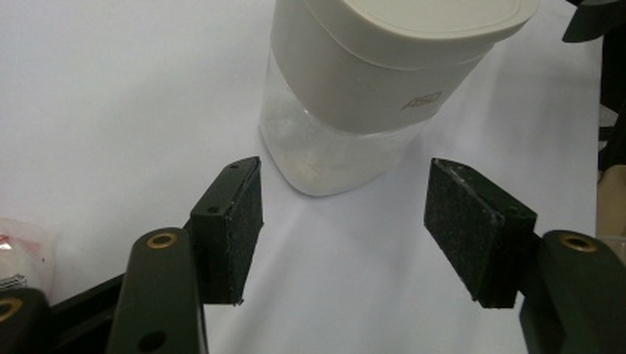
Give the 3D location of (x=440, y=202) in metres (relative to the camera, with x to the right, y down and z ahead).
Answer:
(0.041, 0.008, 0.101)

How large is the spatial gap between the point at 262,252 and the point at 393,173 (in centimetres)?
9.6

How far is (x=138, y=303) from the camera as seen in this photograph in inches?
2.12

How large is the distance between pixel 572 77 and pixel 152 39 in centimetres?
36.3

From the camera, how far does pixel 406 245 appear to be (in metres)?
0.183

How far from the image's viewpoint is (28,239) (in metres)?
0.142

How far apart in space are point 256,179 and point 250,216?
0.013 m

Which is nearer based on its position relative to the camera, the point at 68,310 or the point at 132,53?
the point at 68,310

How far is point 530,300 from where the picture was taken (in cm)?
7.1

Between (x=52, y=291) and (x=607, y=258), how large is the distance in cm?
18.7

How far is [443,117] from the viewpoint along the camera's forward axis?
23.7 centimetres

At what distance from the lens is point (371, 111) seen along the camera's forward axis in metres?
0.148

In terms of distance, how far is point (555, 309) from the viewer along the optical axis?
0.062 meters

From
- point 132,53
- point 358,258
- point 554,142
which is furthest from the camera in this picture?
point 554,142

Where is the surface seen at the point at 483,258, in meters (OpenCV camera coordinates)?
(0.042, 0.020, 0.077)

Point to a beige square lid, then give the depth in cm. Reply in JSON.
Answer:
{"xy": [430, 18], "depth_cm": 11.4}

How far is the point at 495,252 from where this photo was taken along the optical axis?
7.5cm

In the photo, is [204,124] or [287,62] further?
[204,124]
